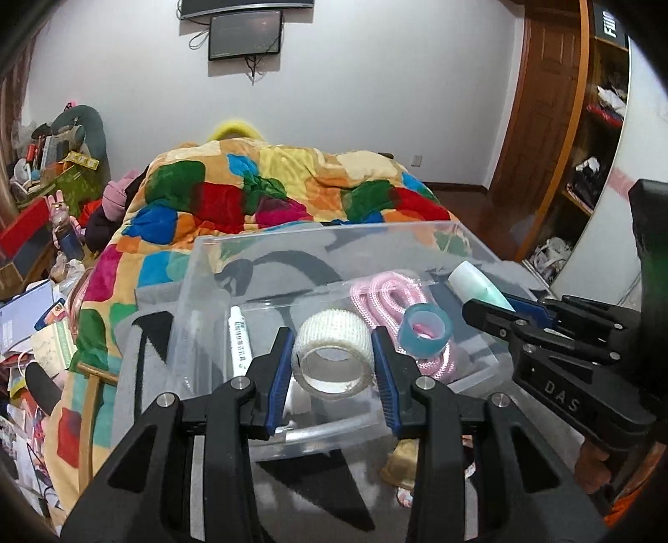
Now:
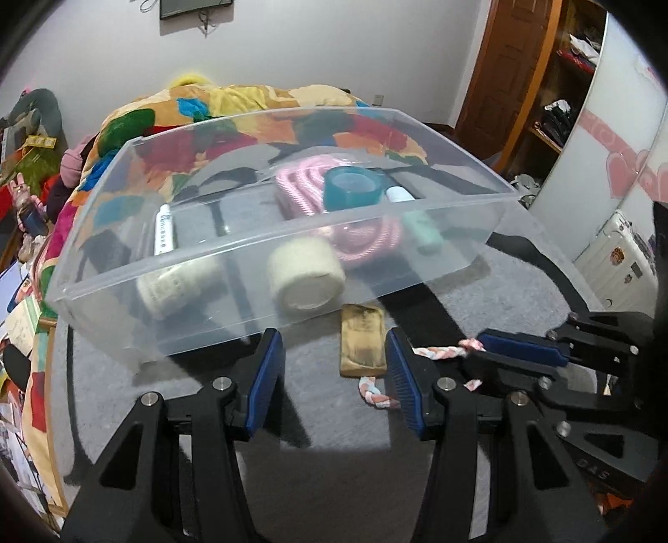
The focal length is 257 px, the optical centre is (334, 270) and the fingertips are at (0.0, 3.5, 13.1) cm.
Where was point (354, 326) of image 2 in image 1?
[405, 449]
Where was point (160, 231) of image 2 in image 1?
[237, 341]
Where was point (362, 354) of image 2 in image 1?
[399, 471]
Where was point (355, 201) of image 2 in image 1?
[428, 343]
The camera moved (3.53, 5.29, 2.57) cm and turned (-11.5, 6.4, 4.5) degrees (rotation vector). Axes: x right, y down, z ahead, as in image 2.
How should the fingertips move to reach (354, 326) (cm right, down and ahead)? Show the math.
In image 1: (405, 449)
Lens distortion: too large to triangulate
Depth: about 13.3 cm
Right of the camera = (x - centre x) * depth / focal length = (354 - 334) * 13.3 / 257 = 1.0 cm
Down from the camera = (y - centre y) * depth / focal length = (326 - 270) * 13.3 / 257 = 2.9 cm
Offset = (right, down, depth) - fingertips = (1.0, 2.9, 13.3) - (0.0, 3.5, 13.1) = (1.0, -0.6, 0.2) cm
Between the fingers? yes
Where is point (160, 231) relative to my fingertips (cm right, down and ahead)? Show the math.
In image 1: (237, 341)
Lens distortion: too large to triangulate
Depth: about 16.0 cm
Right of the camera: about -13.1 cm
Down from the camera: about -2.9 cm
Offset = (right, down, depth) - fingertips = (-13.1, -2.9, 16.0) - (0.0, 3.5, 13.1) = (-13.1, -6.4, 2.9) cm
Between the fingers? no
